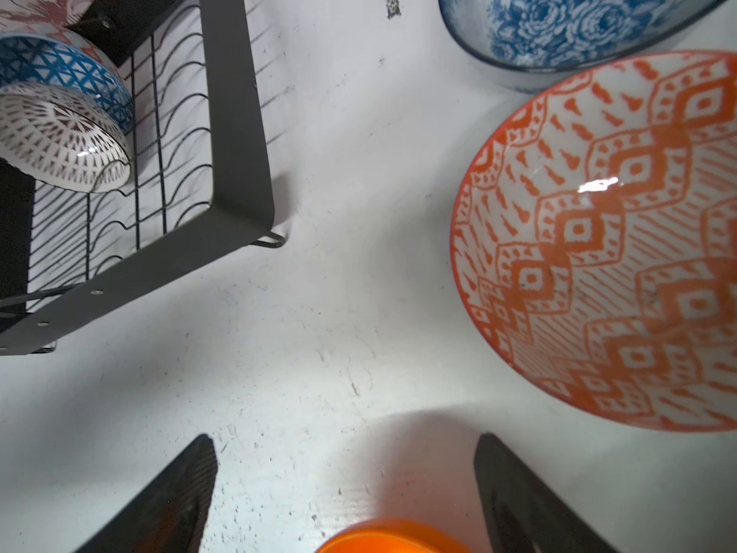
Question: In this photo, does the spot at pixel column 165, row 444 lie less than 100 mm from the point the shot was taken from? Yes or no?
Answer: no

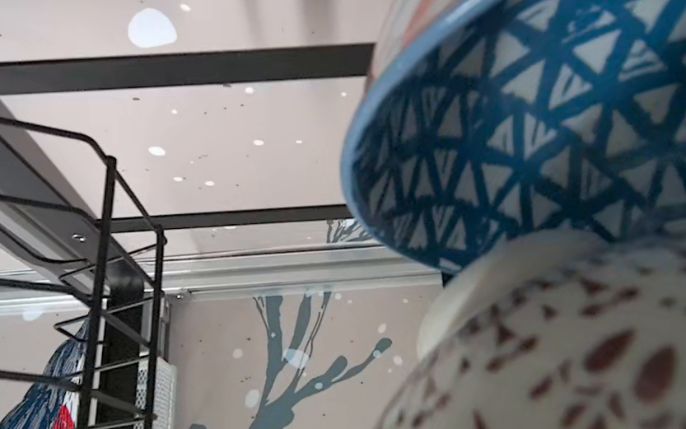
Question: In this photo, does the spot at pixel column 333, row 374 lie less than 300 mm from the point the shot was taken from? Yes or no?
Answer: no

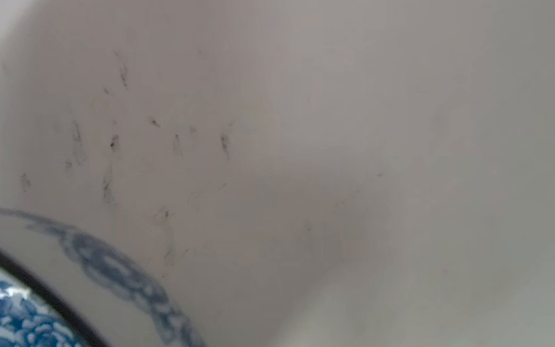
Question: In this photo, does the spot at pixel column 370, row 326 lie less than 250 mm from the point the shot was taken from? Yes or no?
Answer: yes

